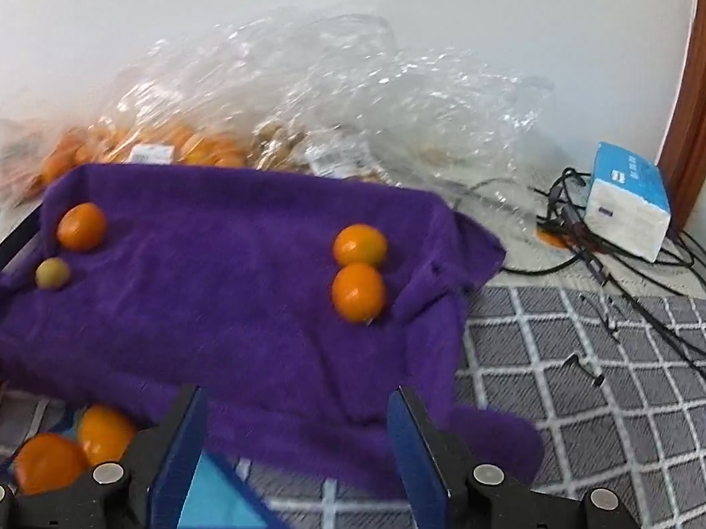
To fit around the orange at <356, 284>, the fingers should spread 3.1 centimetres.
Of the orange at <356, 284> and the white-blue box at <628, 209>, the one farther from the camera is the white-blue box.
